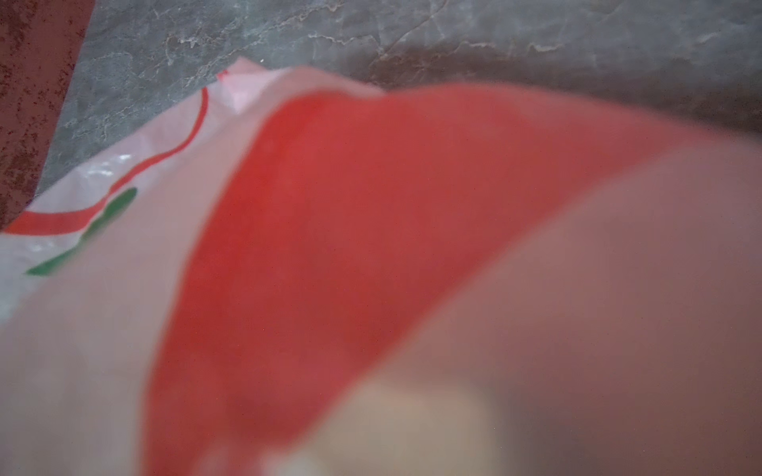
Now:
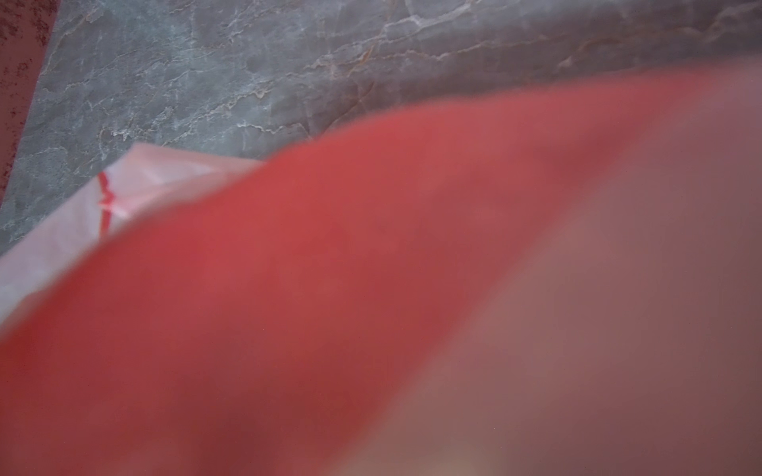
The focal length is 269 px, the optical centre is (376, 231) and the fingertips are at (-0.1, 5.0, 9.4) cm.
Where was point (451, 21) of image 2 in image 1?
out of view
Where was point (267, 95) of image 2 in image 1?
[340, 8]
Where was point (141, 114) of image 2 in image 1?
[209, 23]
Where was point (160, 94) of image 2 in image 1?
[229, 5]
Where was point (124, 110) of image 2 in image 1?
[192, 19]
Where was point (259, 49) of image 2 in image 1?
out of view
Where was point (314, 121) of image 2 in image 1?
[385, 34]
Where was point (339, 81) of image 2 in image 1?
out of view
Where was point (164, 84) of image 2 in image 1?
out of view
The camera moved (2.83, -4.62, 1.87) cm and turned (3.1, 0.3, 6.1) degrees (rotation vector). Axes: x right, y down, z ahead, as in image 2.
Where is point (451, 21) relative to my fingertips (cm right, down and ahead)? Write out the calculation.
In image 1: out of view, so can't triangulate
Depth by eye ≈ 13.4 cm
Right of the camera ≈ 3.8 cm
Down from the camera ≈ -9.8 cm
Offset = (right, down, depth) - fingertips = (3.8, -9.8, 13.4) - (-0.1, 5.0, 9.4) = (3.9, -14.8, 4.0) cm
Between the fingers? no
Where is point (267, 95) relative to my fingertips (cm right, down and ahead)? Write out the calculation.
In image 1: (340, 8)
Lens distortion: small, but non-square pixels can throw off triangulation
Depth by eye ≈ 16.6 cm
Right of the camera ≈ -6.7 cm
Down from the camera ≈ -7.9 cm
Offset = (right, down, depth) - fingertips = (-6.7, -7.9, 16.6) - (-0.1, 5.0, 9.4) = (-6.6, -12.9, 7.2) cm
Between the fingers? no
